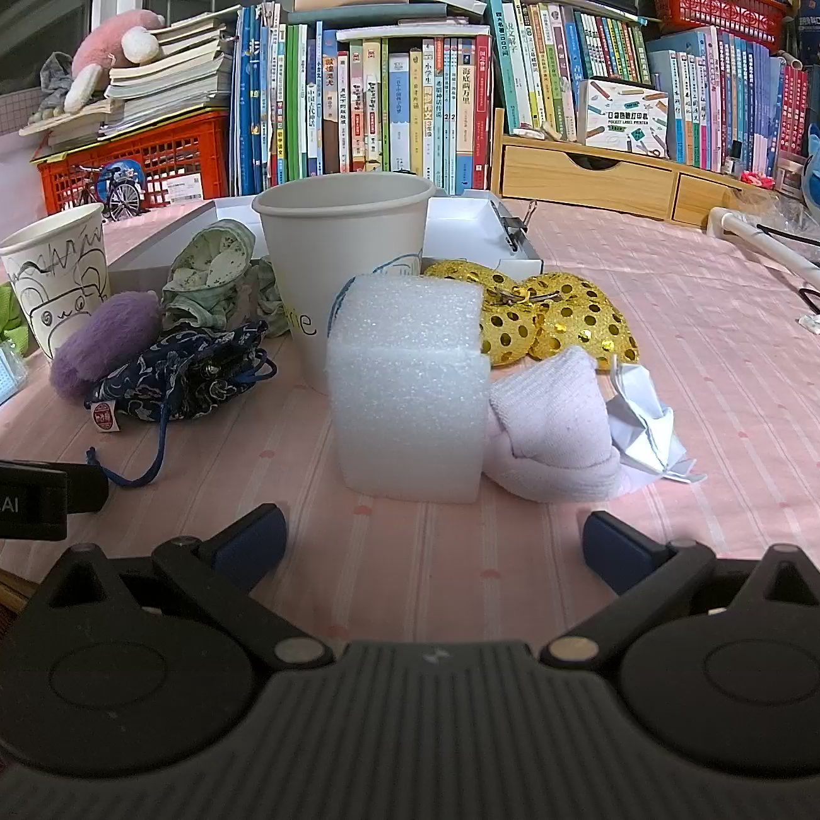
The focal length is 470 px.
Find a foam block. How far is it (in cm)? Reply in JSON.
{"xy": [385, 308], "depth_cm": 14.3}
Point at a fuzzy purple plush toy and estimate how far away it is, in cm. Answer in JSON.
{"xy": [126, 325], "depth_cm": 18.5}
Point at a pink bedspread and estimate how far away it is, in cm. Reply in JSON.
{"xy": [813, 456], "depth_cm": 18.3}
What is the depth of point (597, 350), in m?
0.213
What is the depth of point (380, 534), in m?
0.150
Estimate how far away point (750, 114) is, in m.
0.480
